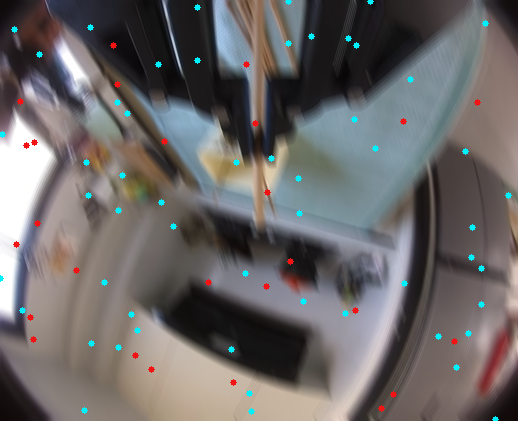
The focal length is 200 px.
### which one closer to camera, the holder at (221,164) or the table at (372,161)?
The table is closer to the camera.

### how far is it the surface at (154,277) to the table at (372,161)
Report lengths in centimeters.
Just about 135.7cm.

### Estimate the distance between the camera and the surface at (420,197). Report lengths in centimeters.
67.5cm.

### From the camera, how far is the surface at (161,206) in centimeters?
It's roughly 109.7cm from the lens.

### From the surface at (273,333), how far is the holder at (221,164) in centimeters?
About 101.0cm, straight-line.

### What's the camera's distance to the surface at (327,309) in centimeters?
I'd say 111.9cm.

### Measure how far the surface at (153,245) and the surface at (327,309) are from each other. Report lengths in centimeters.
It's about 117.7cm.

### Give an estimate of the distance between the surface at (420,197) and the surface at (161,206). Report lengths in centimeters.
Roughly 136.7cm.

